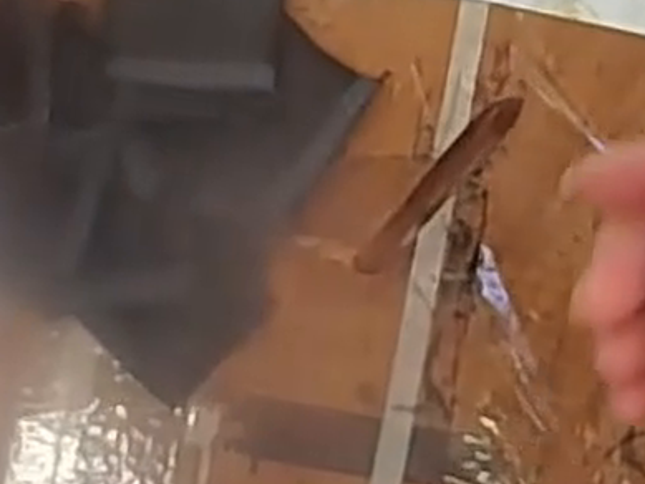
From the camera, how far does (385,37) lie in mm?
395

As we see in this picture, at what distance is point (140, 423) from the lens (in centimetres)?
38.2

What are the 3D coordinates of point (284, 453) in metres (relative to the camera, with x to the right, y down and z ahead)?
(-0.012, 0.064, 0.385)

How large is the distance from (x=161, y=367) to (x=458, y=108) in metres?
0.122

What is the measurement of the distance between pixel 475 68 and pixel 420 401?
0.347 ft

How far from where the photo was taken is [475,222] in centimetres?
39.1

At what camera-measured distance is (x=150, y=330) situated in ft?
1.254

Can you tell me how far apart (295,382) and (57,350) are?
0.072 metres

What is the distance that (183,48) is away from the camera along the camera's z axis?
377 mm

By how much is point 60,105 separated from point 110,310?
0.063 metres

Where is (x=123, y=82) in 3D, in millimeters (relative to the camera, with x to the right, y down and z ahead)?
(-59, -47, 374)

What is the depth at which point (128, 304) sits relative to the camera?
381 millimetres

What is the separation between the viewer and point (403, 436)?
38.6cm

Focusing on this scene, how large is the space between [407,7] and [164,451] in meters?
0.157

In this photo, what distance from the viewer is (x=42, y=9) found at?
374 millimetres

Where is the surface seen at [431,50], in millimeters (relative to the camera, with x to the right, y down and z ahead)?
(35, -60, 395)

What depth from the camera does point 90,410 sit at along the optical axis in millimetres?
382

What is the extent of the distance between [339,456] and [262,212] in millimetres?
78
